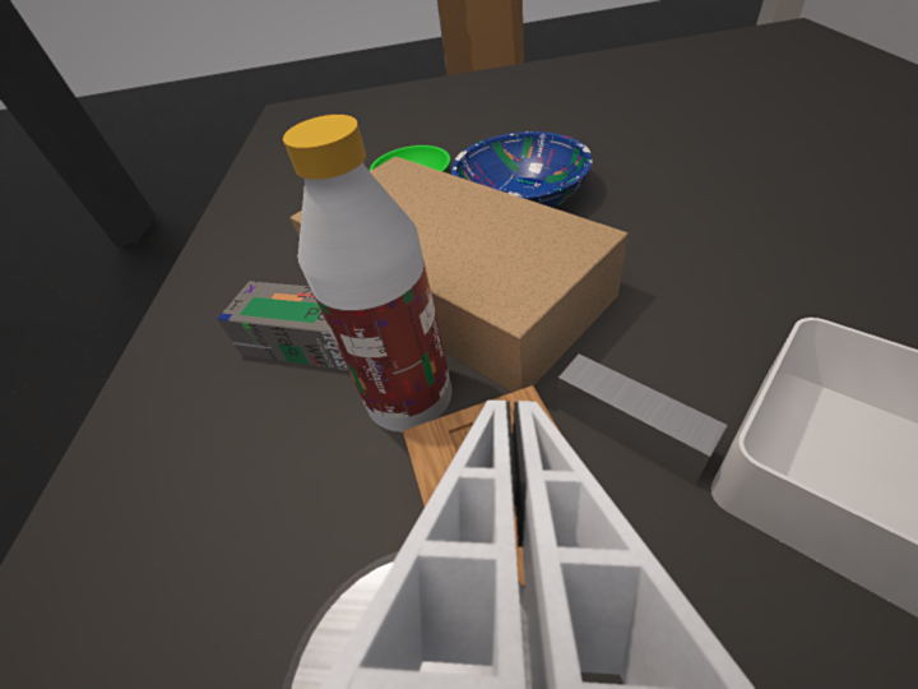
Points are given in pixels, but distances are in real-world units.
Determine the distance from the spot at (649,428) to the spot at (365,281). 0.162 m
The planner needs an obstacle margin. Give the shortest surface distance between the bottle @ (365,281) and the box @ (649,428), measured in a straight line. 0.068 m
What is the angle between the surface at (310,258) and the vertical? 25°
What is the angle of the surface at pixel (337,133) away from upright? 88°
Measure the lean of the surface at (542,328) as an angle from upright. 0°
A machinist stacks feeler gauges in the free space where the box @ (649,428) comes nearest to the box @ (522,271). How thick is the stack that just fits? 0.021 m
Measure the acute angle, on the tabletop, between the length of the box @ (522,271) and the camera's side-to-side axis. 42°
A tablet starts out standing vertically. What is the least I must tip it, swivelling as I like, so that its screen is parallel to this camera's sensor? 46°
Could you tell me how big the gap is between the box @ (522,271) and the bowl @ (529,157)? 0.012 m
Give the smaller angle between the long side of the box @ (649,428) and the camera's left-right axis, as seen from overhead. 41°
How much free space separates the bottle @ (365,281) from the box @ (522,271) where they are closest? 0.013 m
